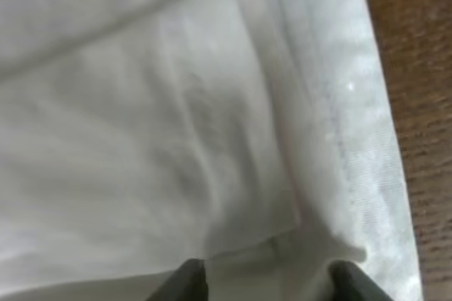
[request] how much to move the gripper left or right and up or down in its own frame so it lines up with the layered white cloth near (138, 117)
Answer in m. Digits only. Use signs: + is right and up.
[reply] [-0.036, 0.030]
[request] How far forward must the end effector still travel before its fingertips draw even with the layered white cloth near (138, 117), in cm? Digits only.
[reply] 2.9
